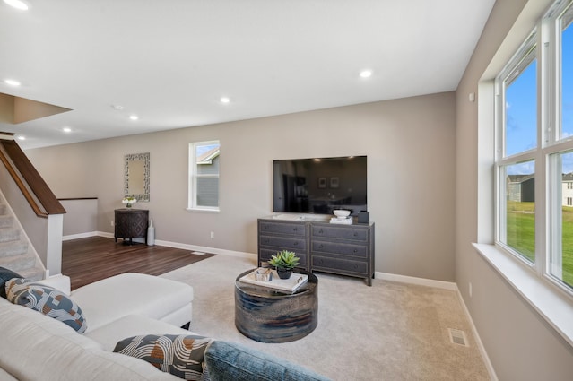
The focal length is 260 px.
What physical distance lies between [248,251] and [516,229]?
147 inches

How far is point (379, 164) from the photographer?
3.67 m

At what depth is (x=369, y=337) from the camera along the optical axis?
2232 mm

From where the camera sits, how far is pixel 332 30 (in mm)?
2029

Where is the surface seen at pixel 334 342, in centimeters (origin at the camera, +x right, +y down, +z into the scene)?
(39, 124, 216)

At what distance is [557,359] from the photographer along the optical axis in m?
1.03

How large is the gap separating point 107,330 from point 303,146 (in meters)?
3.32

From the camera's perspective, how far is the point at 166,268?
4124 millimetres

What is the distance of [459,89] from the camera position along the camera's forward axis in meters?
3.02

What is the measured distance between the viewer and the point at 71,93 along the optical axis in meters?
3.36

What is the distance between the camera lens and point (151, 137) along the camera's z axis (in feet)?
18.9

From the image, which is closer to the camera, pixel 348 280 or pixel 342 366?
pixel 342 366

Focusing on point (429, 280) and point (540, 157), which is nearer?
point (540, 157)

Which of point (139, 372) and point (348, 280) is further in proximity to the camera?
point (348, 280)

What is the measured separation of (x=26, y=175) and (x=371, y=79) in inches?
183

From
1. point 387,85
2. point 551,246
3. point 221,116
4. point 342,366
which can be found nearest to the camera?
point 551,246

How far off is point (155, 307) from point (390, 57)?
9.56 feet

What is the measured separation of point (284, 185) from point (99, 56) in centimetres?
276

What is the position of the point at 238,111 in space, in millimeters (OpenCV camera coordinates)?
(-766, -1250, 4168)

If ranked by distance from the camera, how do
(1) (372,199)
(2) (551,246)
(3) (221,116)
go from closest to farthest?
(2) (551,246) < (1) (372,199) < (3) (221,116)

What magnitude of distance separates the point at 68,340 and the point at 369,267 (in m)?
3.11

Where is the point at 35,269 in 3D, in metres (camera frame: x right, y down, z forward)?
(-3.16, 0.99, 3.31)

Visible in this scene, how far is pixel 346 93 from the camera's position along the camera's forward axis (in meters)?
3.38
